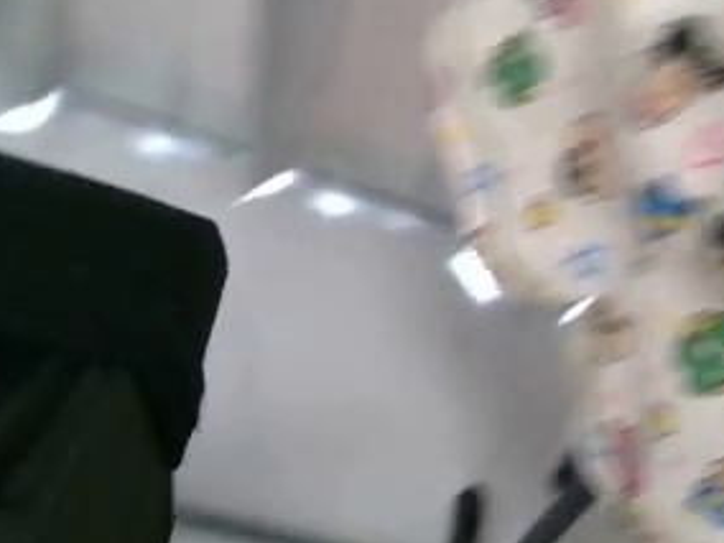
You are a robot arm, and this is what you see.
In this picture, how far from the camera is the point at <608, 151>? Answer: approx. 473 mm
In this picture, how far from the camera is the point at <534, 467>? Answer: approx. 1221 mm
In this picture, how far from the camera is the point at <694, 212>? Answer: approx. 412 mm
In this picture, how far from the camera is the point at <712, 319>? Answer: approx. 430 mm
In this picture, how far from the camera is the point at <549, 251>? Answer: approx. 540 mm
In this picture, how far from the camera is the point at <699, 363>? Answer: approx. 445 mm
